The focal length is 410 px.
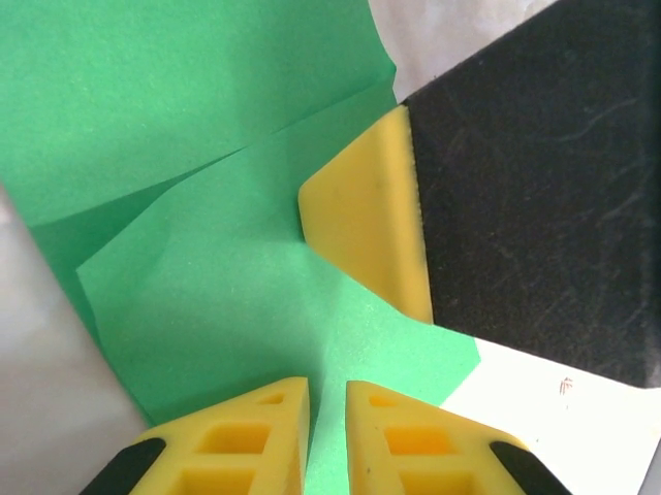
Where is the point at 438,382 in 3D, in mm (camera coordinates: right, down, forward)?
(36, 41, 127)

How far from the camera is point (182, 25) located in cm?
8.2

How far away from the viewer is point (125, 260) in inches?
2.97

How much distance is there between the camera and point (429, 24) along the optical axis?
12.6 cm

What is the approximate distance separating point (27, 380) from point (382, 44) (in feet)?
0.373

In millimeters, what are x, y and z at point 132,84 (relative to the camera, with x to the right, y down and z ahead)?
(-36, -32, 76)

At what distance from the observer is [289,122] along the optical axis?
96mm

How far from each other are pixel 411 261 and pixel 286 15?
0.071 meters

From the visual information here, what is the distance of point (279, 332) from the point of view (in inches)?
3.71

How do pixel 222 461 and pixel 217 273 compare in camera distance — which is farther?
pixel 217 273

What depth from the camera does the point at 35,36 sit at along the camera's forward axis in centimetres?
6.8

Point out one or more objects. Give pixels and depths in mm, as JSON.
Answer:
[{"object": "sheet", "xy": [208, 133], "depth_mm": 85}]

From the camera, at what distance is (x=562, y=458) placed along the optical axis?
175 mm

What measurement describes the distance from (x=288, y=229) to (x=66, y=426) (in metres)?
0.057

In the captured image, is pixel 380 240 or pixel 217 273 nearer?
pixel 380 240

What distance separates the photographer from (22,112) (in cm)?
6.6

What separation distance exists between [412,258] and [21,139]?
66 millimetres

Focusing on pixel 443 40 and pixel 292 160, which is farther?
pixel 443 40
